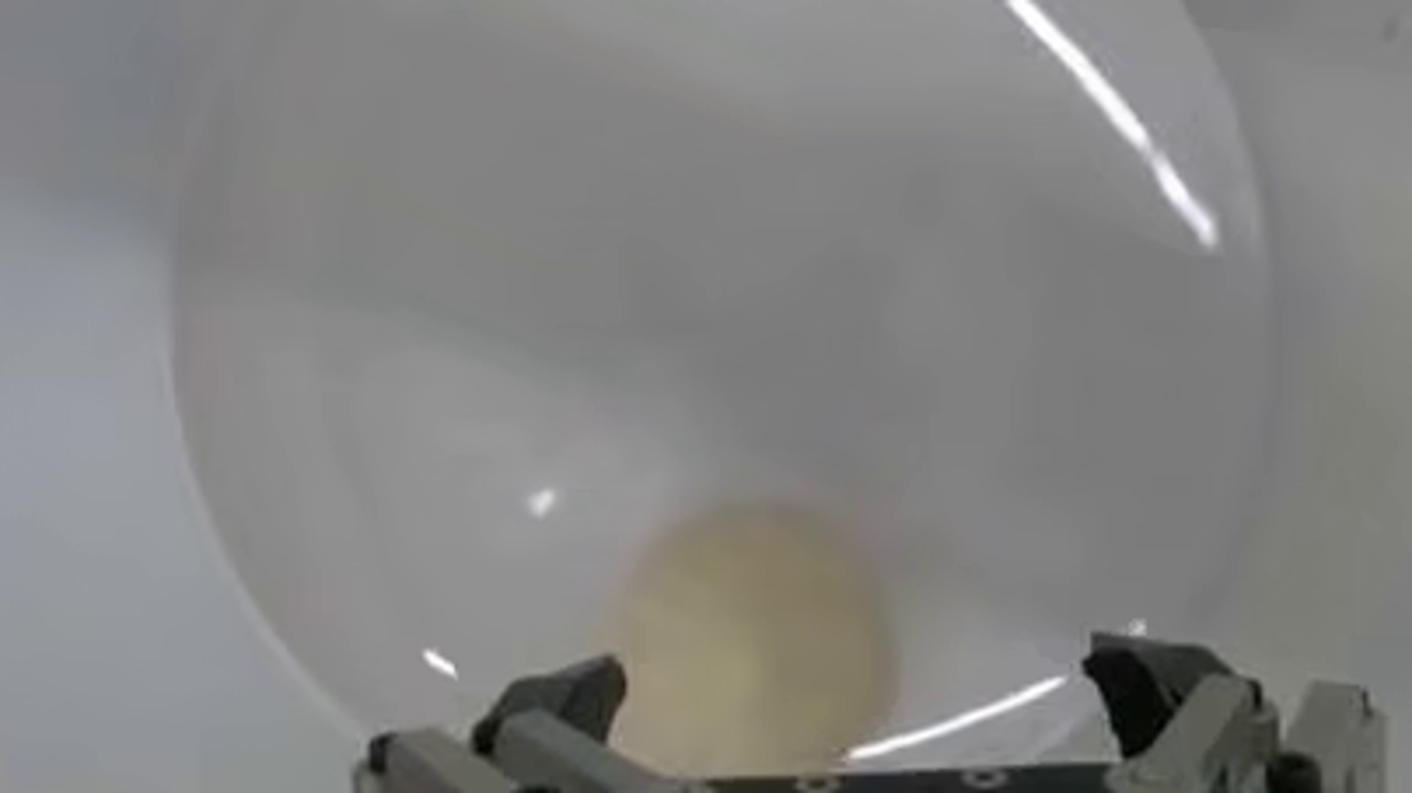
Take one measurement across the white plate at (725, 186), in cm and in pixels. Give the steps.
Real span ≈ 32.7 cm
Opposite edges: (185, 212), (1262, 284)
Span in pixels = √((1262 − 185)² + (284 − 212)²) = 1079 px
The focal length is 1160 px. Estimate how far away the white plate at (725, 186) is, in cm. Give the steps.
Distance from the camera = focal length × real span / span in pixels = 1160 × 32.7 / 1079 = 35.2 cm
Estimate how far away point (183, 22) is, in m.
0.33
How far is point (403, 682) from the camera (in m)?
0.34
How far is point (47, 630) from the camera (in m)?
0.33
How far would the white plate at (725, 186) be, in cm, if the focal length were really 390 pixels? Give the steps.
Distance from the camera = focal length × real span / span in pixels = 390 × 32.7 / 1079 = 11.8 cm
